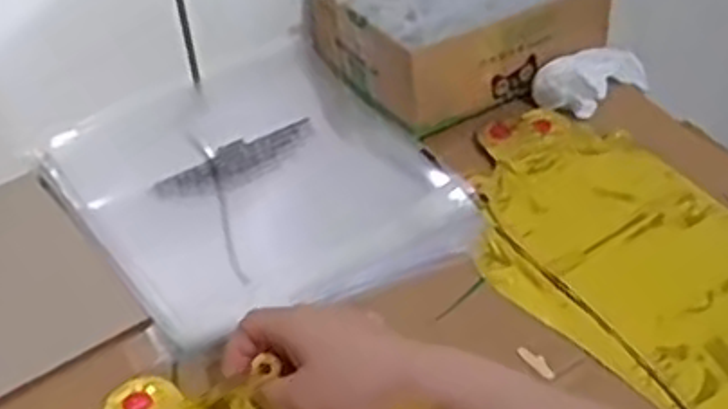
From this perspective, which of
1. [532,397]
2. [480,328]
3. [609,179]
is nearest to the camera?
[532,397]

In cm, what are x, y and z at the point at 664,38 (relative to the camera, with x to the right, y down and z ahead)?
(45.3, -25.0, 150.3)

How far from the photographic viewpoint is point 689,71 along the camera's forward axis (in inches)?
59.90

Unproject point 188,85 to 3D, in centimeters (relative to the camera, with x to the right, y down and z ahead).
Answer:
(-12.3, -8.4, 75.3)

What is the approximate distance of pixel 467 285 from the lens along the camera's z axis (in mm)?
617

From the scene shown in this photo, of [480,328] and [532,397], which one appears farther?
[480,328]

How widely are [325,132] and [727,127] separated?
37.54 inches

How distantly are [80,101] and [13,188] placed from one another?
73 millimetres

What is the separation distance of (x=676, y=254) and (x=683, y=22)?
0.942m

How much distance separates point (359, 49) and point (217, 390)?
275 millimetres

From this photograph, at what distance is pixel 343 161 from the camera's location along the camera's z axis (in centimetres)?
84.0

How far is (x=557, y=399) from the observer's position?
0.438 metres

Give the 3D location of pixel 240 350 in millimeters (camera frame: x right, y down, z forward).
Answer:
(-64, 78, 551)

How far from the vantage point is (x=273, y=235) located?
83.7 cm

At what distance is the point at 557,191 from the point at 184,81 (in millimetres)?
279

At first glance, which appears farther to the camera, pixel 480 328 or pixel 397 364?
pixel 480 328

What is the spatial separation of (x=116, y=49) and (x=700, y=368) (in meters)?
0.442

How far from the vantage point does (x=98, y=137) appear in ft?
2.446

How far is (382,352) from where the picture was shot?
49.3 cm

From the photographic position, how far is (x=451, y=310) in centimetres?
60.5

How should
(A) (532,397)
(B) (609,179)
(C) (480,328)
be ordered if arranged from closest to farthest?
(A) (532,397) < (C) (480,328) < (B) (609,179)

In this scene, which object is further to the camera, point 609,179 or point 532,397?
point 609,179

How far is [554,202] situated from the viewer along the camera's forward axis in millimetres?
662
